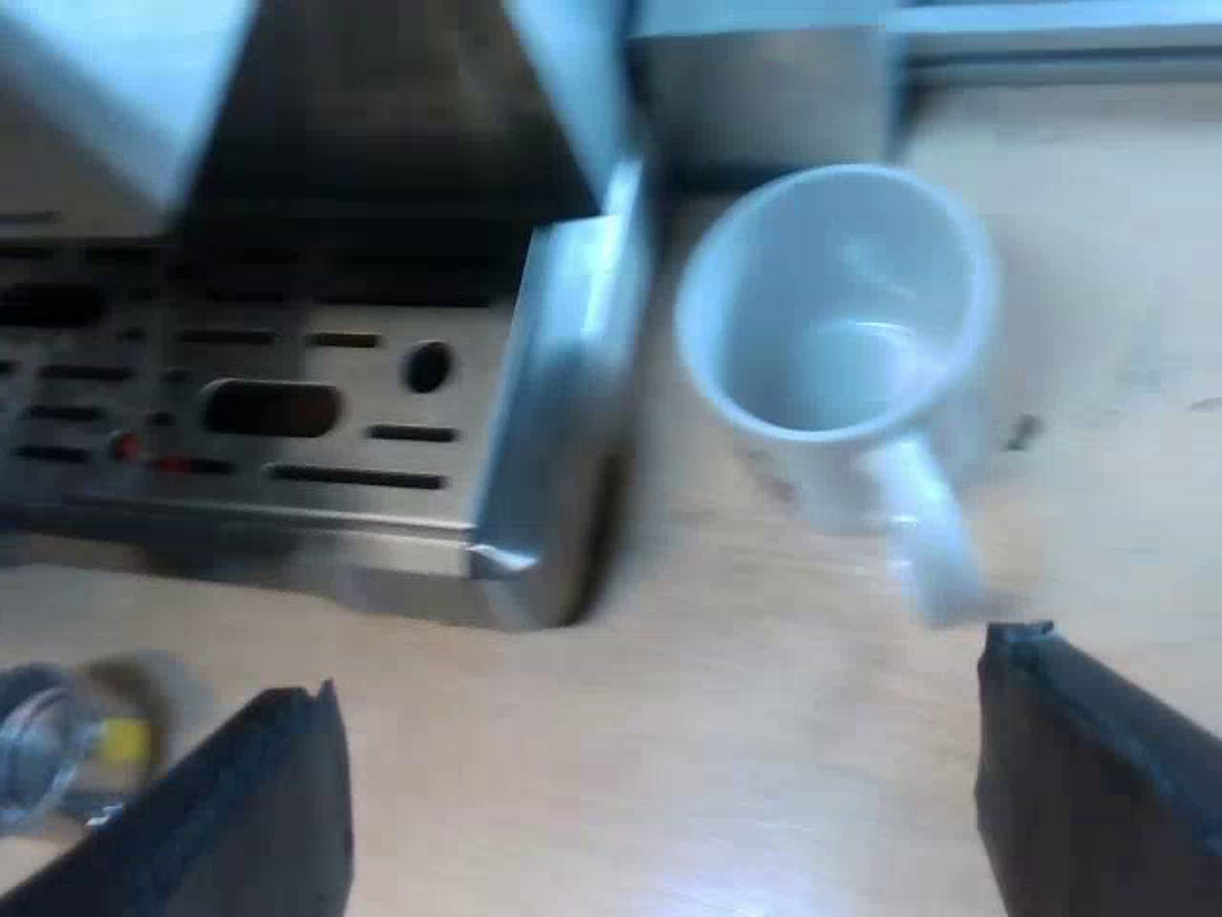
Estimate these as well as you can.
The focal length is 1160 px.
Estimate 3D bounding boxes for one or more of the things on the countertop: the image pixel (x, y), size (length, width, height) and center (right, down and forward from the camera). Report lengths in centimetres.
white mug: [841, 321]; [11.5, 8.1, 9.4]; [7.0, -1.0, 34.7] cm

